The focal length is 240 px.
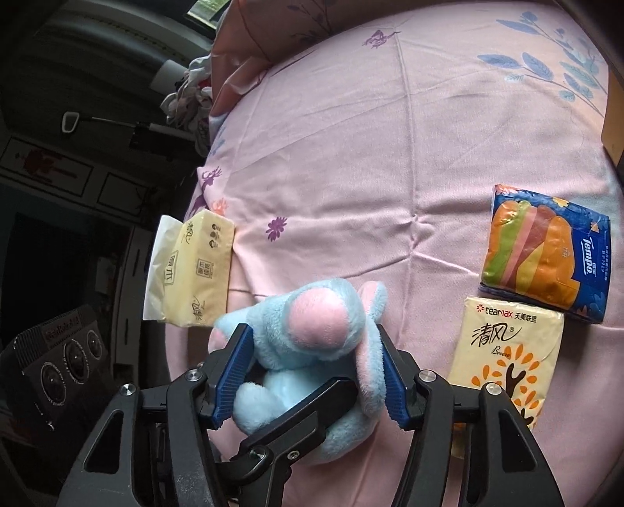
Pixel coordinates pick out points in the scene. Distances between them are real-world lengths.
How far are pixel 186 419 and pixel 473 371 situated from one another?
0.341ft

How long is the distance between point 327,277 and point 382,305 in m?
0.054

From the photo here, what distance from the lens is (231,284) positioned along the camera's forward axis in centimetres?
23.5

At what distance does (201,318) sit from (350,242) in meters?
0.147

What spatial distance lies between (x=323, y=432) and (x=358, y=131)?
0.207m

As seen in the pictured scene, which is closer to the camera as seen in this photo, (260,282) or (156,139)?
(260,282)

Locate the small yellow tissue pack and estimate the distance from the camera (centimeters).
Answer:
(507, 351), 6.6 centimeters

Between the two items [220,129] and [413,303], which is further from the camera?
[220,129]

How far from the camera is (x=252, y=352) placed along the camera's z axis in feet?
0.347

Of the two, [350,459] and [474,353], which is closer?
[474,353]

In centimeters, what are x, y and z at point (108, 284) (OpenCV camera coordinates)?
(-167.0, 14.7, 147.6)

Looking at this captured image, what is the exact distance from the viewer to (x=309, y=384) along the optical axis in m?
0.097

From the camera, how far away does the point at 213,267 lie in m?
0.222

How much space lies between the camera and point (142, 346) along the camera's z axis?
154.4 cm

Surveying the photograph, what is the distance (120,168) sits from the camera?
1.469 m

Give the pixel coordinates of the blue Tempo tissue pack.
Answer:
(546, 265)

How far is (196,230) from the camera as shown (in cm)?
21.6

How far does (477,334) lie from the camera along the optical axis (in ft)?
0.256

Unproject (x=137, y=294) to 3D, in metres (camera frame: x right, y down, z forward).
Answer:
(-1.361, 0.218, 1.544)
